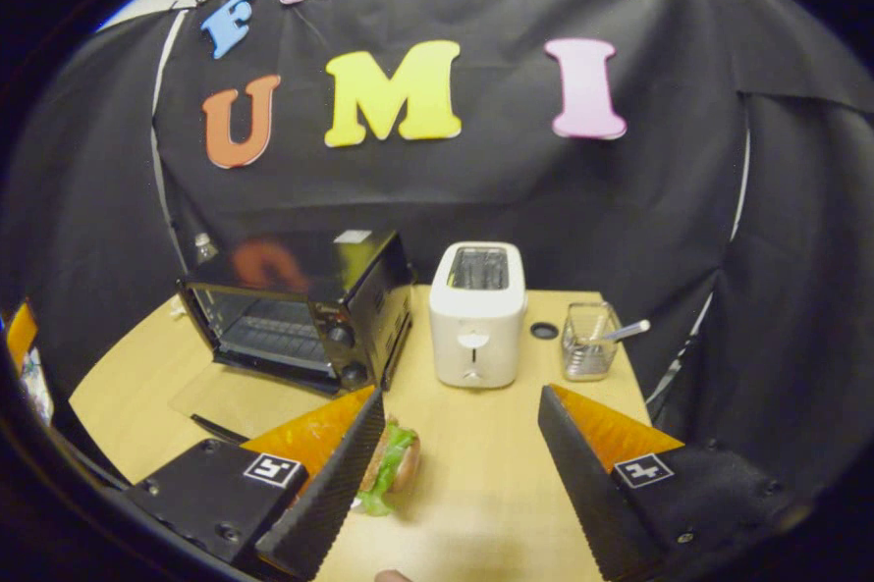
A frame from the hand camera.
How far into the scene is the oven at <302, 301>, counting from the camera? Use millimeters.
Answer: 335
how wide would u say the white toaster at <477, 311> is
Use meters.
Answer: 0.116
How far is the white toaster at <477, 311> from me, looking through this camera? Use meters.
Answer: 0.378
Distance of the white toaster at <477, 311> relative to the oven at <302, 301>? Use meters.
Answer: 0.209
